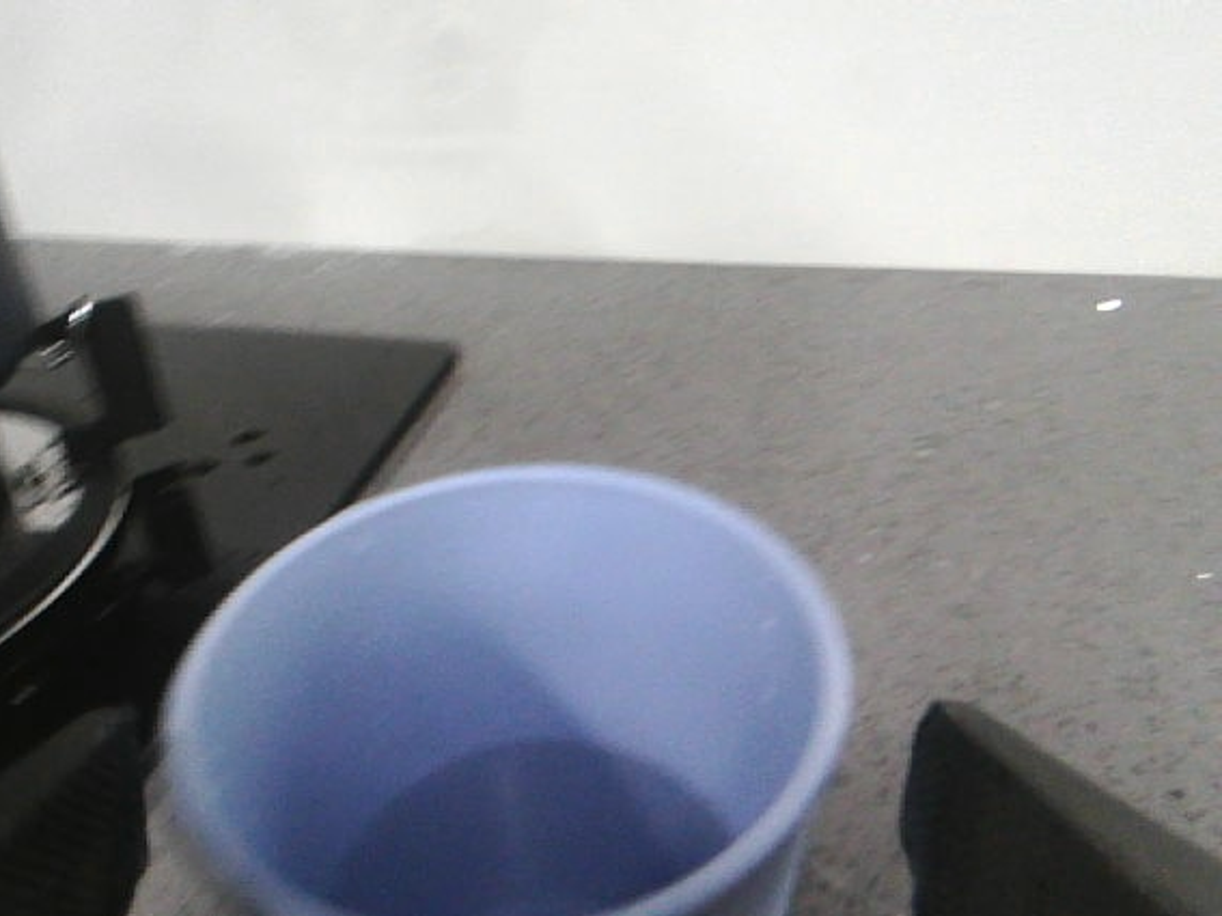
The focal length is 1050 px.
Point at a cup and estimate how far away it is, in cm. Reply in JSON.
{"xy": [505, 733], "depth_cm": 18.4}
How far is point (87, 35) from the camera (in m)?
0.51
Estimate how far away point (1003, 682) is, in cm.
26.7
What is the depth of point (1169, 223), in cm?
42.4
